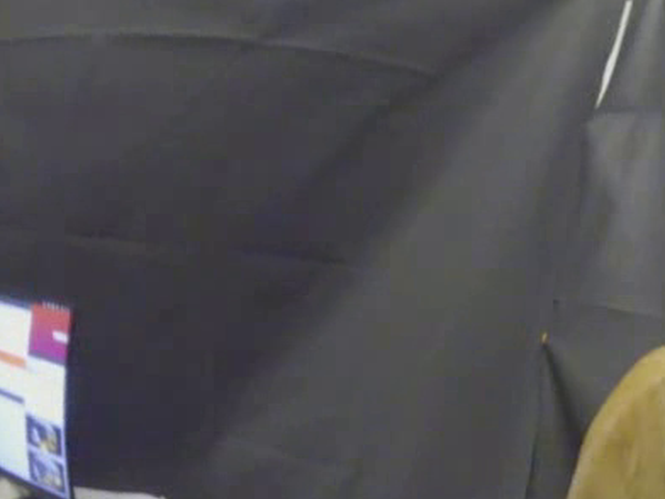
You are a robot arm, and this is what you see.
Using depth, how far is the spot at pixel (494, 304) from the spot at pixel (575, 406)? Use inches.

9.3 in

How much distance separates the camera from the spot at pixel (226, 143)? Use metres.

1.152 m

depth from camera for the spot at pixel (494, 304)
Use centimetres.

89.3 cm

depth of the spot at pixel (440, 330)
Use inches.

34.6 in

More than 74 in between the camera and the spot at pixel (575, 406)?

No

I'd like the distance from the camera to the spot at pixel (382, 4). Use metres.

1.091 m

